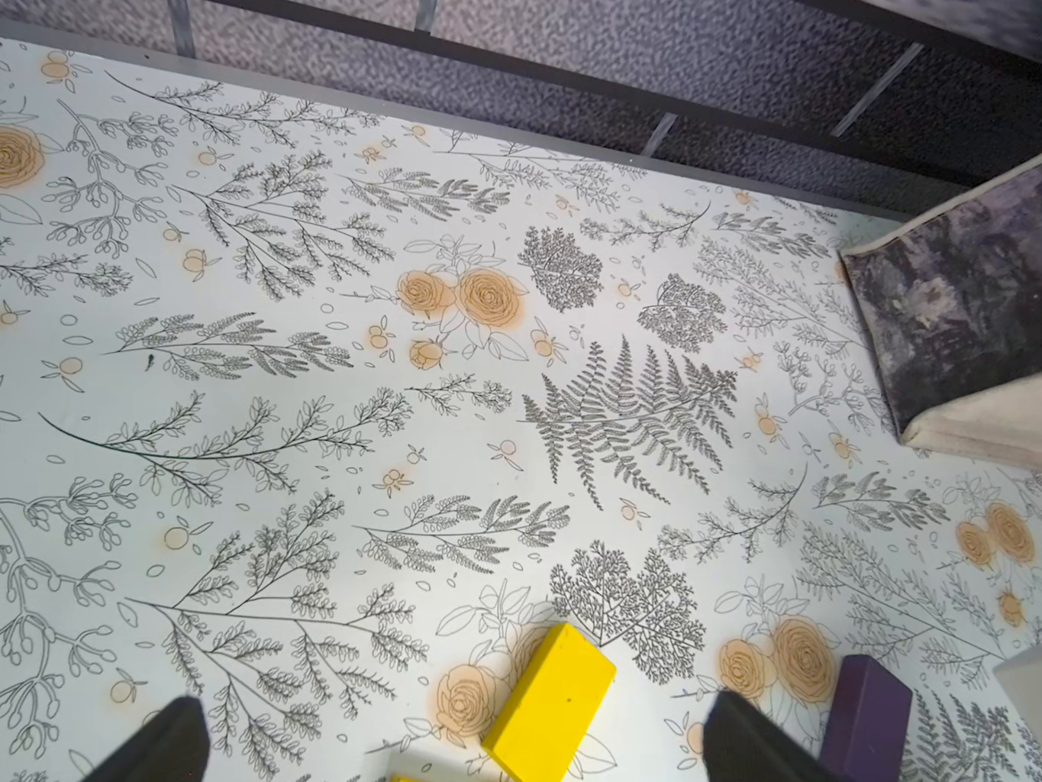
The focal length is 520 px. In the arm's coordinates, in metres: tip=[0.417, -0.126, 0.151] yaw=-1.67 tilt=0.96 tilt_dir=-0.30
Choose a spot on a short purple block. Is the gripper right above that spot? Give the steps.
Short purple block: pixel (865, 737)
Going straight down, the gripper lands at: (359, 710)
Error right in the image ≈ 0.244 m
Error up in the image ≈ -0.013 m
Image right, in the arm's axes = (cos(yaw), sin(yaw)) = (cos(-1.67), sin(-1.67)) = (-0.099, -0.995)
Image up, in the arm's axes = (-sin(yaw), cos(yaw)) = (0.995, -0.099)
Move = error right · image right + error up · image up = 0.244 · (-0.099, -0.995) + (-0.013) · (0.995, -0.099) = (-0.037, -0.241) m
Target = tip + move = (0.417, -0.126) + (-0.037, -0.241) = (0.380, -0.367) m
Distance to move = √((-0.037)² + (-0.241)²) = 0.244 m
Lined up (within 0.02 m)? 0.244 ≥ 0.02, so no
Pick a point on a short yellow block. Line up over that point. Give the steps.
Short yellow block: pixel (544, 721)
Going straight down, the gripper lands at: (359, 710)
Error right in the image ≈ 0.075 m
Error up in the image ≈ -0.004 m
Image right, in the arm's axes = (cos(yaw), sin(yaw)) = (cos(-1.67), sin(-1.67)) = (-0.099, -0.995)
Image up, in the arm's axes = (-sin(yaw), cos(yaw)) = (0.995, -0.099)
Move = error right · image right + error up · image up = 0.075 · (-0.099, -0.995) + (-0.004) · (0.995, -0.099) = (-0.011, -0.074) m
Target = tip + move = (0.417, -0.126) + (-0.011, -0.074) = (0.406, -0.200) m
Distance to move = √((-0.011)² + (-0.074)²) = 0.075 m
Lined up before moving (within 0.02 m)? 0.075 ≥ 0.02, so no
